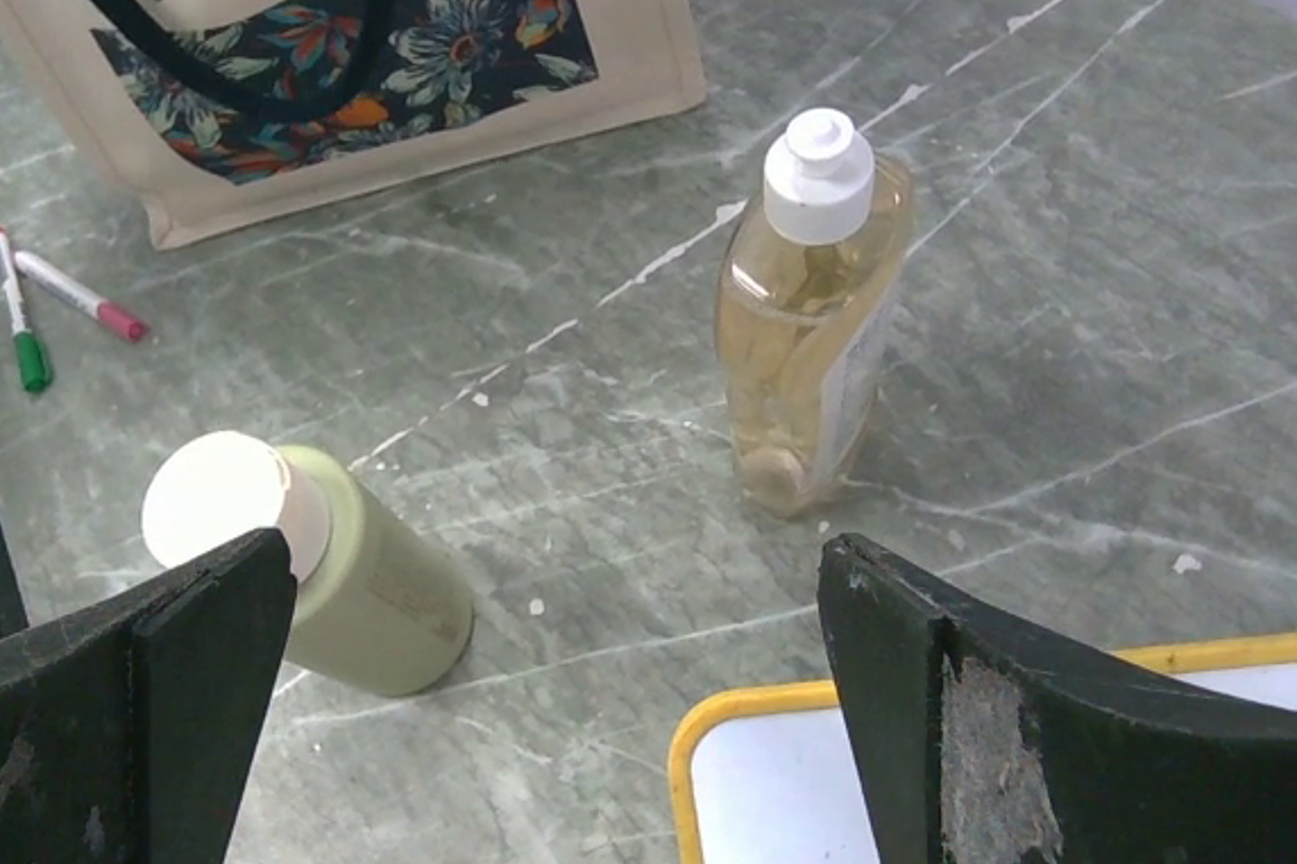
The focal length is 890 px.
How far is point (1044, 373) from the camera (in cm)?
39.8
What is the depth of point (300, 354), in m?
0.486
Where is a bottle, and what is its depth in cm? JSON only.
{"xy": [815, 255], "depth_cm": 25.9}
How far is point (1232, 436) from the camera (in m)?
0.369
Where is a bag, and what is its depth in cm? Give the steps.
Location: (257, 62)
Edges: (28, 74), (701, 74)
Size in the image = 701 - 28 = 673 px
True size ≈ 34.7 cm
Depth = focal length · true size / size in the image = 890 · 34.7 / 673 = 45.9 cm
